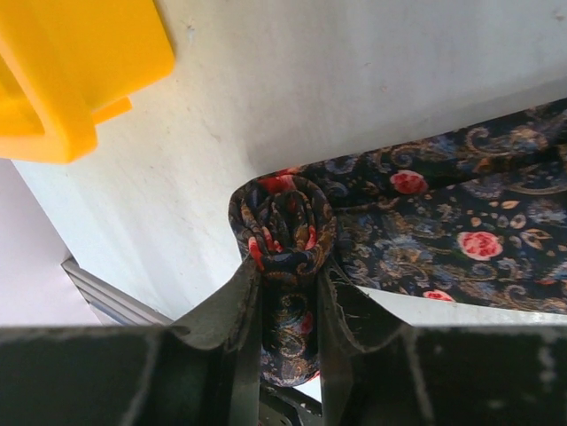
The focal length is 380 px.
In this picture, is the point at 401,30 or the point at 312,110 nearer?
the point at 401,30

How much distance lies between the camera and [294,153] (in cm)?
15.2

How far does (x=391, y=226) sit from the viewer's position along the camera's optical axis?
129 mm

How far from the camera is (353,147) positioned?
133 mm

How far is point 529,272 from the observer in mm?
104

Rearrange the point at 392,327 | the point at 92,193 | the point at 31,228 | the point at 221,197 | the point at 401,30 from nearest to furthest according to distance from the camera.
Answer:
1. the point at 392,327
2. the point at 401,30
3. the point at 221,197
4. the point at 92,193
5. the point at 31,228

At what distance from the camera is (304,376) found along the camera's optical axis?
0.130m

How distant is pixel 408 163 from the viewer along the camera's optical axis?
0.117m

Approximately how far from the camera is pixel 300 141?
147 mm

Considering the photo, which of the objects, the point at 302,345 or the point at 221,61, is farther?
the point at 221,61

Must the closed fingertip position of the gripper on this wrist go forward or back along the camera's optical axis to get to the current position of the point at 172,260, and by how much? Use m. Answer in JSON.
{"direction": "forward", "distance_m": 0.142}

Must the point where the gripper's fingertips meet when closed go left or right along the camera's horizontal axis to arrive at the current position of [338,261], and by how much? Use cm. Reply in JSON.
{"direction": "right", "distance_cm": 1.8}

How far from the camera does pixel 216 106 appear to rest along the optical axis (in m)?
0.164

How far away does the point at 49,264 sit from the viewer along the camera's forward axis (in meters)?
0.538

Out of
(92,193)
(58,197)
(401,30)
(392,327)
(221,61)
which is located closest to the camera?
(392,327)

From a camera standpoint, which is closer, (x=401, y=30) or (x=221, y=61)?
(x=401, y=30)

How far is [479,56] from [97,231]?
352mm

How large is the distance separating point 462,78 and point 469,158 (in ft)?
0.071

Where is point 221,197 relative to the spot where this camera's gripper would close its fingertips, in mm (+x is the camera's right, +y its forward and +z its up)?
(-36, 52, 26)

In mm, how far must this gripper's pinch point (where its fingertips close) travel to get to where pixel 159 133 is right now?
107

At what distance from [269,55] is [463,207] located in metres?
0.082

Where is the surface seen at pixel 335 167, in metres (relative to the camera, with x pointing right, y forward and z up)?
(0.019, 0.137, 0.016)

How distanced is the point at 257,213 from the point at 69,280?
527 millimetres

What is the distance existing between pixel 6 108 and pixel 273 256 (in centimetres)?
28.7

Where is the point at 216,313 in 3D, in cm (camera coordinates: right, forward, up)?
(-1.5, 8.7, -2.3)

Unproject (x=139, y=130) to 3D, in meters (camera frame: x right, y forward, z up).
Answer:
(-0.080, 0.215, 0.046)
